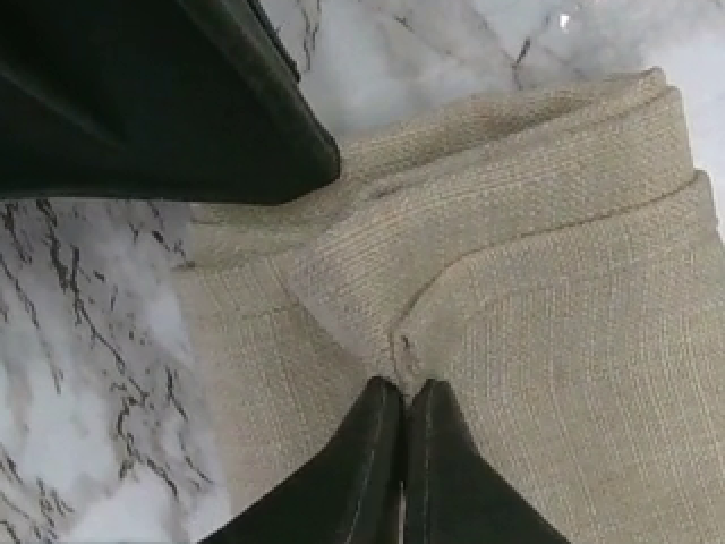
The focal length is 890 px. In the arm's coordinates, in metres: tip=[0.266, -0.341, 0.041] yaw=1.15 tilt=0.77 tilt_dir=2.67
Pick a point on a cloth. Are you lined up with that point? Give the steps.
Cloth: at (506, 245)
Where the gripper would land if lowered vertically: (412, 374)
Offset right in the image ≈ 0.017 m
Offset up in the image ≈ 0.025 m
Image right, in the arm's axes = (cos(yaw), sin(yaw)) = (cos(1.15), sin(1.15)) = (0.408, 0.913)
Image up, in the arm's axes = (-sin(yaw), cos(yaw)) = (-0.913, 0.408)
Move = offset right × image right + offset up × image up = 0.017 × (0.408, 0.913) + 0.025 × (-0.913, 0.408) = (-0.016, 0.026) m
Target = tip + move = (0.266, -0.341) + (-0.016, 0.026) = (0.250, -0.315) m
Distance to move = √((-0.016)² + 0.026²) = 0.031 m
Lined up (within 0.02 m)? 0.031 ≥ 0.02, so no
